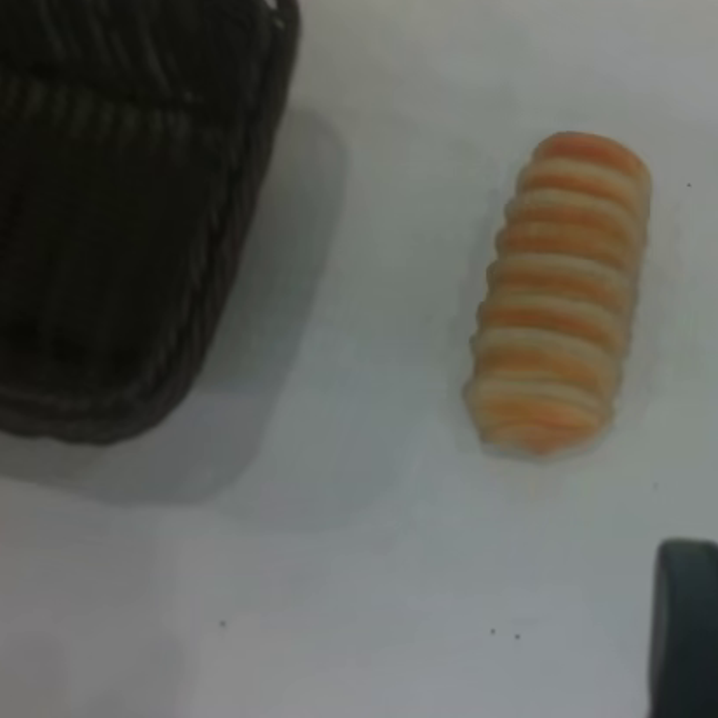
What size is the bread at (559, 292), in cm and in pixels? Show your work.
Real size ≈ 14.1 cm
Edge pixels: (529, 453), (589, 135)
Size in the image = √((589 − 529)² + (453 − 135)²) = 324 px
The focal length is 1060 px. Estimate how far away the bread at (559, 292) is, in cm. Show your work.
Depth = focal length × real size ÷ size in the image = 1060 × 14.1 ÷ 324 = 46.1 cm
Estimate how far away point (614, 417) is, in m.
0.453
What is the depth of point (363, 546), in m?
0.433
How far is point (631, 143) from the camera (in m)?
0.509
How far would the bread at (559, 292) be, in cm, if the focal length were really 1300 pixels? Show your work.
Depth = focal length × real size ÷ size in the image = 1300 × 14.1 ÷ 324 = 56.6 cm
